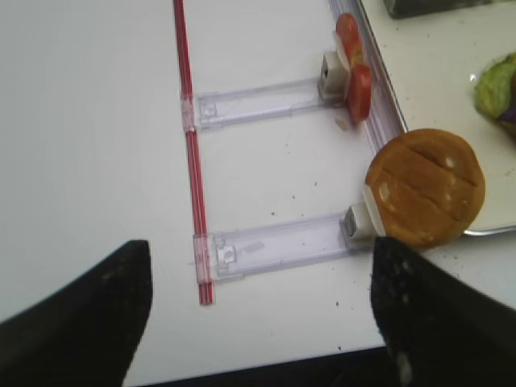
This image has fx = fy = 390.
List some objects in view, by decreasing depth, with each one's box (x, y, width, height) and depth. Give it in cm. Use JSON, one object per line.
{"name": "white tray", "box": [362, 0, 154, 235], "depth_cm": 38.4}
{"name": "clear plastic rail", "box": [192, 78, 138, 52], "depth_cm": 37.9}
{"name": "green toy lettuce", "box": [475, 52, 41, 83], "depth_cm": 34.5}
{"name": "clear plastic rail", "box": [194, 213, 177, 71], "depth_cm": 32.1}
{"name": "red toy tomato slice", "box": [347, 64, 25, 58], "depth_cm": 31.5}
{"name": "red plastic strip", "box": [173, 0, 41, 305], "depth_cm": 31.0}
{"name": "brown toy bun", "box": [365, 129, 120, 119], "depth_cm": 28.1}

